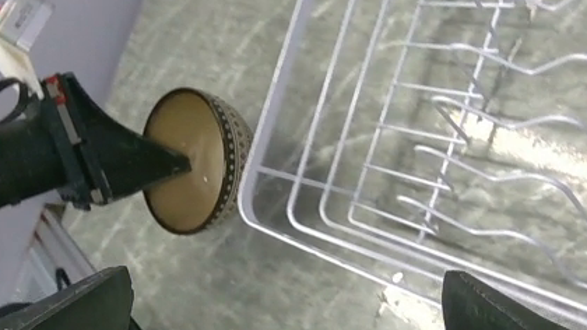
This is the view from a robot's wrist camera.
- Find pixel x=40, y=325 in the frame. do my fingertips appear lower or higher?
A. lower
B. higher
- B. higher
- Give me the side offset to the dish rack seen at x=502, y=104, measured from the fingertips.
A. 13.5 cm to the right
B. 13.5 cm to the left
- A. 13.5 cm to the right
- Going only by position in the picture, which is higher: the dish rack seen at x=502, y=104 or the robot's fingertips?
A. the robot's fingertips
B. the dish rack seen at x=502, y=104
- B. the dish rack seen at x=502, y=104
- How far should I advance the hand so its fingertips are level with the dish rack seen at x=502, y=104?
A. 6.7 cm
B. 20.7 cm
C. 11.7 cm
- B. 20.7 cm
